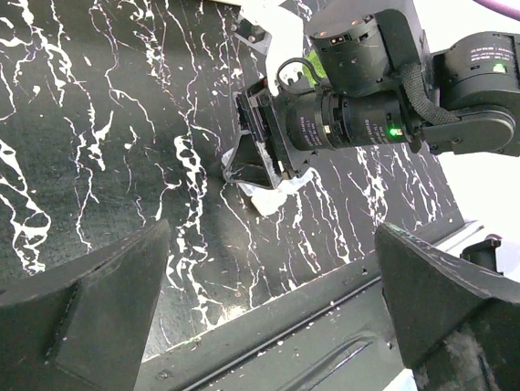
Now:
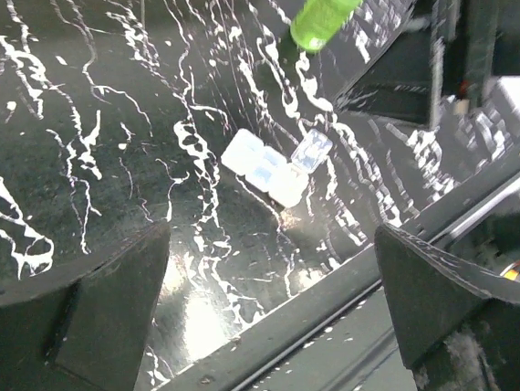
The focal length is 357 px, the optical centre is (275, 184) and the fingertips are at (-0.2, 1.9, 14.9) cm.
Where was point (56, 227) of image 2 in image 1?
[56, 205]
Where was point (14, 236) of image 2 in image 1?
[15, 205]
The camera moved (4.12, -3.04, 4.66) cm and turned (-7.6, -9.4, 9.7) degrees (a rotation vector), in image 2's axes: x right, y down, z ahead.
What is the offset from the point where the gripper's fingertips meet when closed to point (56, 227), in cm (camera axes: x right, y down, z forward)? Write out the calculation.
Same point in image 1: (56, 205)
Lens distortion: small
Corrected for the turn = (56, 205) rotated by (7.6, 9.4, -9.7) degrees = (133, 187)
Parallax in x = 133 - 56 = 77 px
Pixels from centre = 133 - 275 = -142 px
Depth = (focal length × move right - pixels from centre × move ahead) / parallax = (357 × 4.12 - (-142) × 4.66) / 77 = (1470.84 - (-661.72)) / 77 = 2132.56 / 77 = 27.7 cm
Right of the camera ≈ -17.3 cm
Down from the camera ≈ 3.4 cm
From the fingertips = (right, down, depth) - fingertips = (-17.3, 3.4, 27.7) - (-0.2, 1.9, 14.9) = (-17.1, 1.5, 12.8) cm
Between the fingers? no
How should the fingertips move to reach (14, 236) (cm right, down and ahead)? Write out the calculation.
Same point in image 1: (15, 205)
Lens distortion: small
Corrected for the turn = (15, 205) rotated by (7.6, 9.4, -9.7) degrees = (99, 193)
Parallax in x = 99 - 14 = 85 px
Pixels from centre = 99 - 275 = -176 px
Depth = (focal length × move right - pixels from centre × move ahead) / parallax = (357 × 4.12 - (-176) × 4.66) / 85 = (1470.84 - (-820.16)) / 85 = 2291 / 85 = 27.0 cm
Right of the camera ≈ -20.1 cm
Down from the camera ≈ 4.0 cm
From the fingertips = (right, down, depth) - fingertips = (-20.1, 4.0, 27.0) - (-0.2, 1.9, 14.9) = (-19.9, 2.1, 12.1) cm
Between the fingers? no
